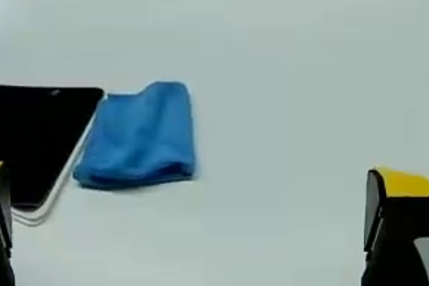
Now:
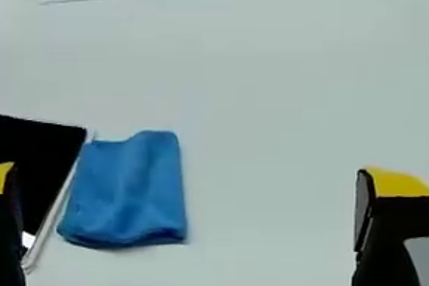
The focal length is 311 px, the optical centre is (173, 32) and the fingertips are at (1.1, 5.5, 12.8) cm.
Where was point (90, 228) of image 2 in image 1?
[104, 167]
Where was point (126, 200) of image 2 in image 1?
[138, 141]
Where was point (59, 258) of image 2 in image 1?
[73, 204]
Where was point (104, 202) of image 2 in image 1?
[116, 145]
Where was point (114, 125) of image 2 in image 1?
[128, 84]
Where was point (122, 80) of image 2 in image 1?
[135, 47]
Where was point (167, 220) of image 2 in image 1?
[177, 154]
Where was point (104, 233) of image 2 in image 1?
[116, 169]
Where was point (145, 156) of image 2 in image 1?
[156, 103]
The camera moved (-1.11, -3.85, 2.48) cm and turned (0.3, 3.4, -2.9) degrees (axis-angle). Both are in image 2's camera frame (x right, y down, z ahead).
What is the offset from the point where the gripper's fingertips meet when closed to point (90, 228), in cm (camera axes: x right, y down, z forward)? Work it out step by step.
In image 1: (104, 167)
Lens distortion: too large to triangulate
Depth by eye ≈ 18.6 cm
Right of the camera ≈ -5.9 cm
Down from the camera ≈ 14.1 cm
Offset = (right, down, depth) - fingertips = (-5.9, 14.1, 18.6) - (1.1, 5.5, 12.8) = (-7.0, 8.6, 5.8) cm
Would closing now pinch that exact spot? no
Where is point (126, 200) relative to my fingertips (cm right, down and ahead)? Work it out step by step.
In image 1: (138, 141)
Lens distortion: too large to triangulate
Depth by eye ≈ 20.7 cm
Right of the camera ≈ -3.5 cm
Down from the camera ≈ 12.5 cm
Offset = (right, down, depth) - fingertips = (-3.5, 12.5, 20.7) - (1.1, 5.5, 12.8) = (-4.6, 7.0, 7.9) cm
Would closing now pinch that exact spot? no
